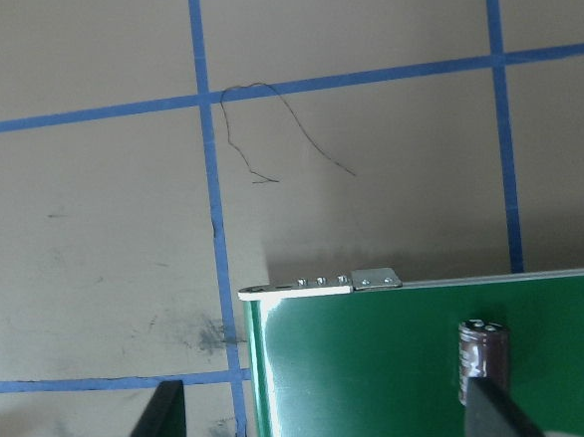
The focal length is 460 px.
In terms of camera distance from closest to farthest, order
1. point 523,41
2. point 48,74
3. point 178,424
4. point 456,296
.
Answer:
point 178,424 → point 456,296 → point 523,41 → point 48,74

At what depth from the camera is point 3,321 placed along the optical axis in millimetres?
421

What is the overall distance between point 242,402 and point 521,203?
0.287m

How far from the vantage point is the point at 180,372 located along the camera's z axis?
1.332 feet

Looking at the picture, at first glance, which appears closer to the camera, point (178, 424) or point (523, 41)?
point (178, 424)

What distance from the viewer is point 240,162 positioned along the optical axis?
39.2cm

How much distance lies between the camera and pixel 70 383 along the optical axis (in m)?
0.418

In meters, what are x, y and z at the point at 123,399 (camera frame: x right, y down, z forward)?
(-0.152, 0.164, 0.413)

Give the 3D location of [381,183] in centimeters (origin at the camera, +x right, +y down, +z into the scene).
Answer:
(7.3, -2.9, 38.1)

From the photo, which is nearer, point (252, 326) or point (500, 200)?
point (252, 326)

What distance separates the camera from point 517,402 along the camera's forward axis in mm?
311

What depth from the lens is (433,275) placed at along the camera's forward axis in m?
0.380

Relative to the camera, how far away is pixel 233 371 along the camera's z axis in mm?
401

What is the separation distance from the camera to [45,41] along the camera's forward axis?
404 mm

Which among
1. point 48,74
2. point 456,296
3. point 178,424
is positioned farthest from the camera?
point 48,74

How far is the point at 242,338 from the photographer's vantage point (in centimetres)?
39.9

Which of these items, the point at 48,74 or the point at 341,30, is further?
the point at 48,74

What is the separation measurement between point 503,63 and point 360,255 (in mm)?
190

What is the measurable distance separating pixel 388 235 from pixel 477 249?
7.2 cm

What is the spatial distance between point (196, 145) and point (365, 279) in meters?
0.182

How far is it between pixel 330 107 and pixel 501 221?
0.167 m

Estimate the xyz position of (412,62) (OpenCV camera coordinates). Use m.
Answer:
(0.097, -0.126, 0.373)

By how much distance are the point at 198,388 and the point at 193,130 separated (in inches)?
8.89
